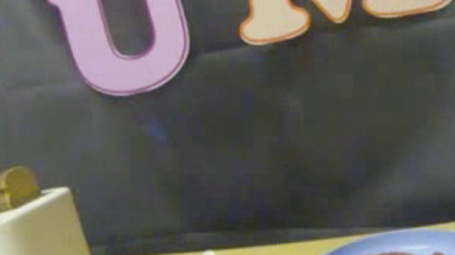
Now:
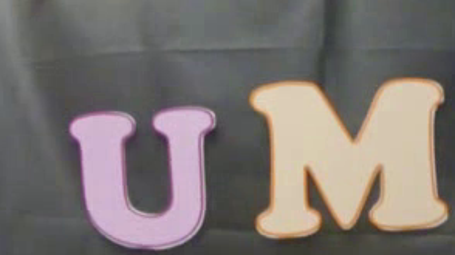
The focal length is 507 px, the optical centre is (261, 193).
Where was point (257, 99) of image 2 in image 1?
out of view
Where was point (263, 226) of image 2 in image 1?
[248, 34]
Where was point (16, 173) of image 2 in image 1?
[4, 53]
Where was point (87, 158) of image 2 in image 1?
[68, 18]
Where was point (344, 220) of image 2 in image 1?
[335, 13]
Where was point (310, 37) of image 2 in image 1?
out of view
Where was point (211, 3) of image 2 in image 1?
out of view
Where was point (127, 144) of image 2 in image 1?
out of view
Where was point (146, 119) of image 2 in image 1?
out of view
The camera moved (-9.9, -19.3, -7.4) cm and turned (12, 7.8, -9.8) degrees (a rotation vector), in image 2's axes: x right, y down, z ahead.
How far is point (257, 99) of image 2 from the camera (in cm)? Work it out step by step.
In image 1: out of view, so can't triangulate
Depth ≈ 92.9 cm
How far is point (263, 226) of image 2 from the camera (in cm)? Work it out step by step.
In image 1: (248, 34)
Lens distortion: too large to triangulate
Depth ≈ 92.2 cm
